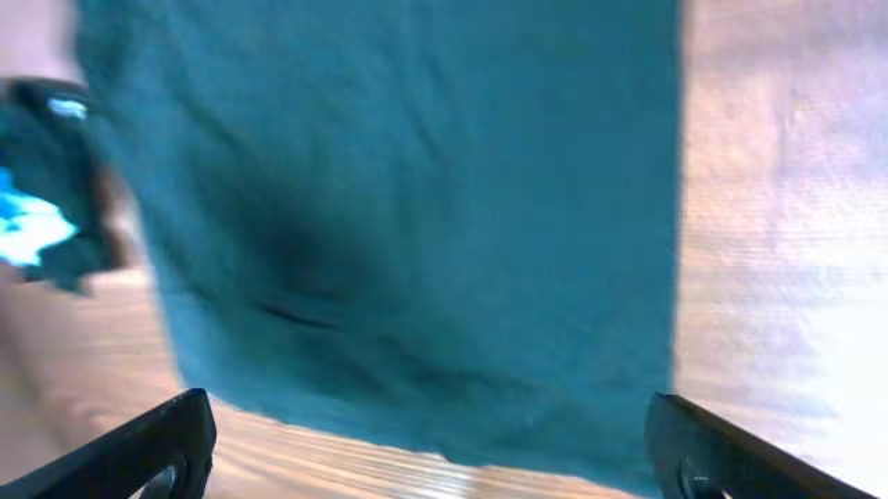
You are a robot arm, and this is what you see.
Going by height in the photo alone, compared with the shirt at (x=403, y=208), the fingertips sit lower.
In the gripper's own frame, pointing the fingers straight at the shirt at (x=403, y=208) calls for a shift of 2.9 cm to the left and 4.0 cm down.
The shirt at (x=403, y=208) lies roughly 24.7 cm from the fingertips.
